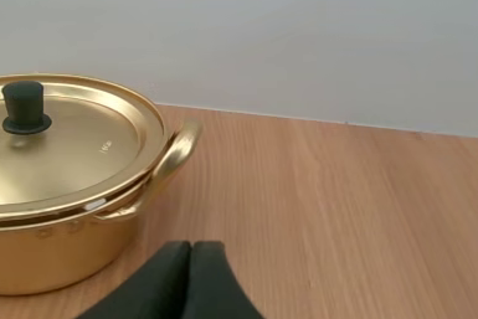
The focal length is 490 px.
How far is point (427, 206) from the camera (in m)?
0.40
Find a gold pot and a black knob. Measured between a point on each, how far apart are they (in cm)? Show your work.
Gold pot: pixel (14, 179), depth: about 24.5 cm
Black knob: pixel (24, 107), depth: about 27.7 cm
Gap in the image plane: about 4.0 cm
Depth gap = 27.7 - 24.5 = 3.2 cm
Distance = sqrt(gap in the image plane^2 + depth gap^2) = sqrt(4.0^2 + 3.2^2) = 5.1 cm
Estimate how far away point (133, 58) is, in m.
0.47
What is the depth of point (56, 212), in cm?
23.0
